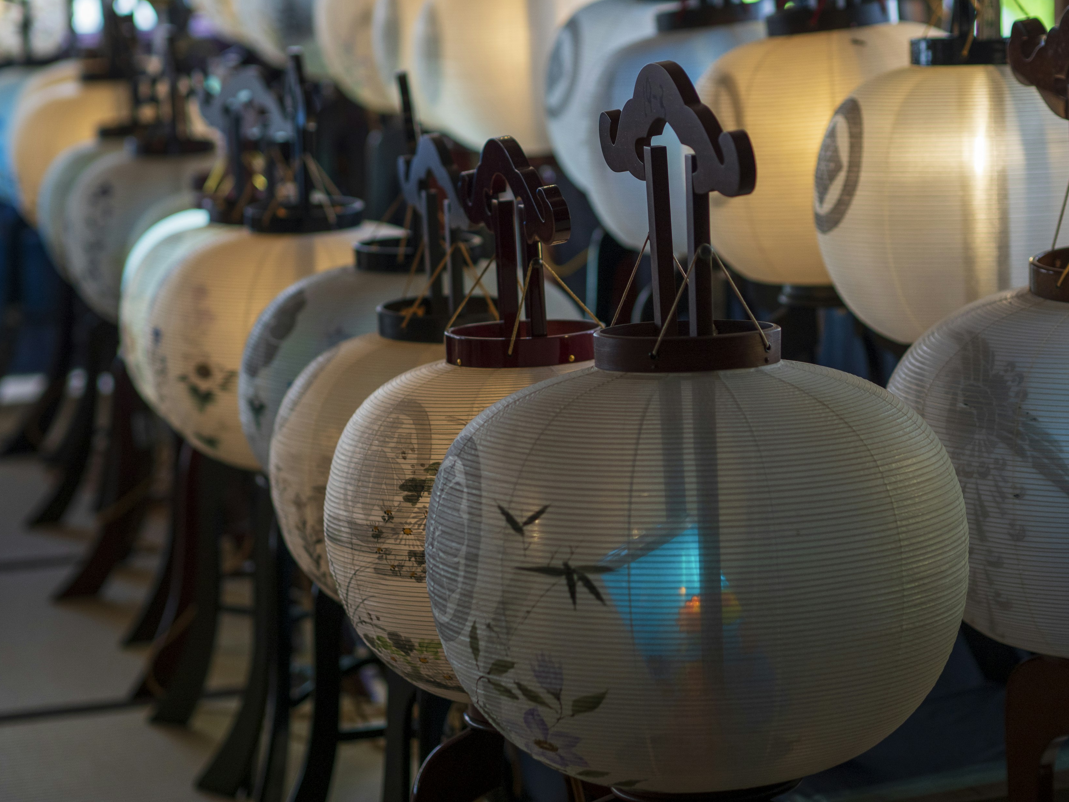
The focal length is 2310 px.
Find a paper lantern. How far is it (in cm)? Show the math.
Location: (433, 421)
Opposite edges: (363, 635), (532, 168)
Size in the image = sqrt((532 - 363)^2 + (635 - 168)^2) = 497 px
Real size ≈ 33.8 cm
Depth = focal length * real size / size in the image = 2310 * 33.8 / 497 = 157.1 cm
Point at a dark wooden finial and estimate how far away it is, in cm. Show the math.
Location: (701, 175)
Opposite edges: (659, 63), (704, 334)
Size in the image = sqrt((704 - 659)^2 + (334 - 63)^2) = 275 px
Real size ≈ 16.7 cm
Depth = focal length * real size / size in the image = 2310 * 16.7 / 275 = 140.3 cm
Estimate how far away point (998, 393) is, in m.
1.52
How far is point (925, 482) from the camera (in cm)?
138.0
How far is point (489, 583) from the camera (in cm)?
135.4
